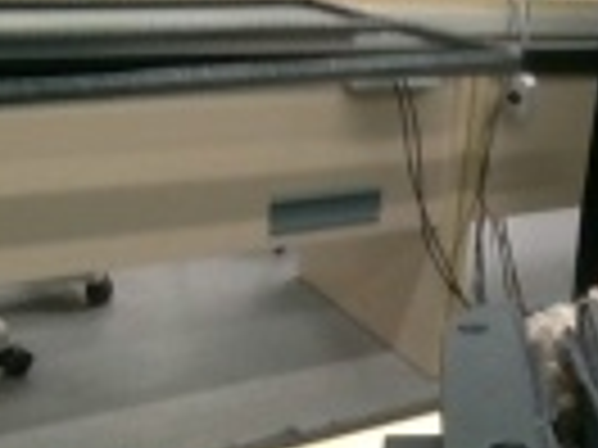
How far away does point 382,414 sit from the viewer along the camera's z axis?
5.765ft

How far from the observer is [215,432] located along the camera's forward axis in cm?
168.5

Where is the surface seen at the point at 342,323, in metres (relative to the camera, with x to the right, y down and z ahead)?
(0.096, 0.215, 2.112)

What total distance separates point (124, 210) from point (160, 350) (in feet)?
1.718

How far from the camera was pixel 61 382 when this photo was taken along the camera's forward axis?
72.58 inches

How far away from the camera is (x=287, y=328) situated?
2075 millimetres

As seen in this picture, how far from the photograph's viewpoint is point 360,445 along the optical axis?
586 millimetres

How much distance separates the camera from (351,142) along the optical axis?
1.656 m

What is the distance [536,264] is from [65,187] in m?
0.969

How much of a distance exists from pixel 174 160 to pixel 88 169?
0.419 feet

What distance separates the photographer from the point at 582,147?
183.1 cm

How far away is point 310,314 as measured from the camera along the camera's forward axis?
7.028 feet

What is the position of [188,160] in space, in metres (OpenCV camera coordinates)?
(-0.160, -0.092, 1.542)

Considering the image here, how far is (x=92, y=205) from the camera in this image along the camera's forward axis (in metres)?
1.498

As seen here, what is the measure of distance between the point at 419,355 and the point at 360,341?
15.3 cm

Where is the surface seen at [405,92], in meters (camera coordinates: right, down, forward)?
(0.181, -0.215, 1.656)
